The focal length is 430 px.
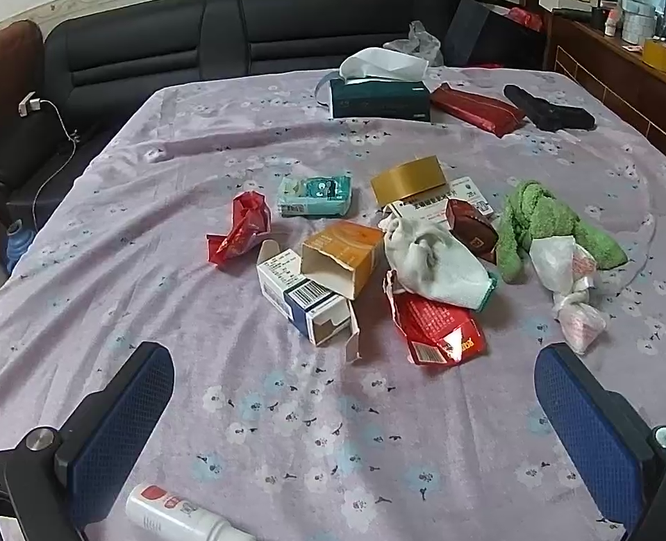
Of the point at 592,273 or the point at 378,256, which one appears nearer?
the point at 592,273

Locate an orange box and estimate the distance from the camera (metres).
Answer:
[344,255], 0.322 metres

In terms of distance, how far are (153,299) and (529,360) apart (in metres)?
0.324

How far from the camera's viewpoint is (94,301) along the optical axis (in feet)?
1.200

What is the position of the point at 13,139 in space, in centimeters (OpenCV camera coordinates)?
(-129.4, -47.6, 130.0)

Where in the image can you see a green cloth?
[547,226]

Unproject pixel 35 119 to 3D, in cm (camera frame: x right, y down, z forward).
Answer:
(-127.7, -59.0, 140.4)

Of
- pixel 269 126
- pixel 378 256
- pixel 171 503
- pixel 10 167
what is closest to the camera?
pixel 171 503

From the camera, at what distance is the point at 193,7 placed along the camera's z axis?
137.0cm

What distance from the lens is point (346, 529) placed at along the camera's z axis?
0.223 metres

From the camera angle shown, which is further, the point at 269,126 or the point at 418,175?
the point at 269,126

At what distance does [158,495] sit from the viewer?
0.216 m

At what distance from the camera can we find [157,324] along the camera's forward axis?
0.346 meters

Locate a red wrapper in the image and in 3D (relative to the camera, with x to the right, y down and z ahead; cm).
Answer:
(439, 334), at (8.1, 5.0, 32.1)

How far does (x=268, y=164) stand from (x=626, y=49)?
2.773 feet

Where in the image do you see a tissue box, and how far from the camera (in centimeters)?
[377,95], 56.5 centimeters

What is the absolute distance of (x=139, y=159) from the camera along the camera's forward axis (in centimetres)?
55.7

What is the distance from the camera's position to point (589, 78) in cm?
90.4

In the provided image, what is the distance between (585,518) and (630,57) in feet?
2.998

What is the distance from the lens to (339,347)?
32.6cm

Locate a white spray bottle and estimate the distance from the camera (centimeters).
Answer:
(203, 523), 20.5 centimeters

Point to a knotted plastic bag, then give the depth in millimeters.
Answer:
[569,283], 309 millimeters

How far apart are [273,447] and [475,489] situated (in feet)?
0.436
